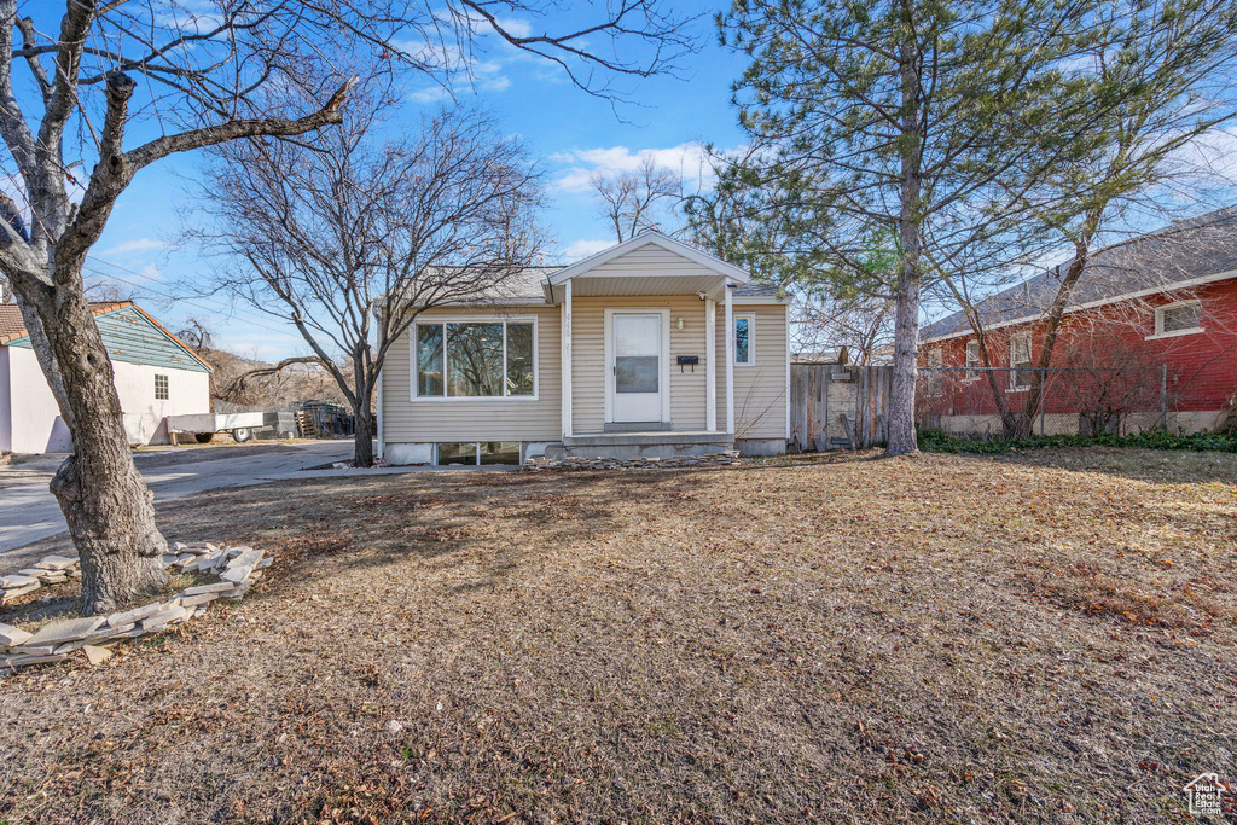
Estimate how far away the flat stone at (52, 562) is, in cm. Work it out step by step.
Edge pixels: (36, 562), (75, 564)
Real size ≈ 26.8 cm
Apparent size = √((75 − 36)² + (564 − 562)²) = 39 px
Focal length ≈ 550 px
Distance from the camera = focal length × real size / apparent size = 550 × 26.8 / 39 = 377.9 cm
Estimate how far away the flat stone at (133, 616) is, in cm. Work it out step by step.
Edge pixels: (107, 622), (160, 608)
Real size ≈ 29.2 cm
Apparent size = √((160 − 107)² + (622 − 608)²) = 55 px
Distance from the camera = focal length × real size / apparent size = 550 × 29.2 / 55 = 292.0 cm
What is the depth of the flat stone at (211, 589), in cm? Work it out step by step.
Edge pixels: (181, 593), (234, 585)
Real size ≈ 32.2 cm
Apparent size = √((234 − 181)² + (593 − 585)²) = 54 px
Distance from the camera = focal length × real size / apparent size = 550 × 32.2 / 54 = 328.0 cm
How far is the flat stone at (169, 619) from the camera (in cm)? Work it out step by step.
Edge pixels: (142, 629), (191, 610)
Real size ≈ 28.6 cm
Apparent size = √((191 − 142)² + (629 − 610)²) = 53 px
Distance from the camera = focal length × real size / apparent size = 550 × 28.6 / 53 = 296.8 cm
